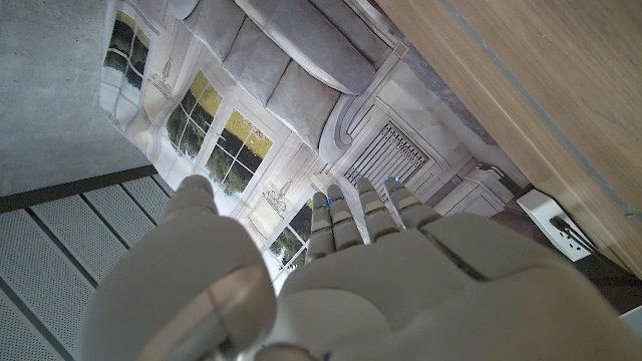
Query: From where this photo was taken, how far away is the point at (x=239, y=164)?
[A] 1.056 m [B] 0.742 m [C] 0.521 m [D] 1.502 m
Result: B
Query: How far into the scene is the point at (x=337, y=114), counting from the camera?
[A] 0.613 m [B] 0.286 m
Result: A
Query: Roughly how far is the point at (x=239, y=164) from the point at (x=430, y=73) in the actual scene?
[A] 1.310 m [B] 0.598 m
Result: B
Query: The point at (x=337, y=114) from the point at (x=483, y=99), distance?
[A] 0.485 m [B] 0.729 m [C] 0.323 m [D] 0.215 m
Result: C
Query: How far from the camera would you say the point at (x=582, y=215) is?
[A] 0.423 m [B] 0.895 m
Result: A
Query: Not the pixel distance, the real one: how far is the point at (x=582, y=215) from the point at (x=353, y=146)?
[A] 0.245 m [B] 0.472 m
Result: B
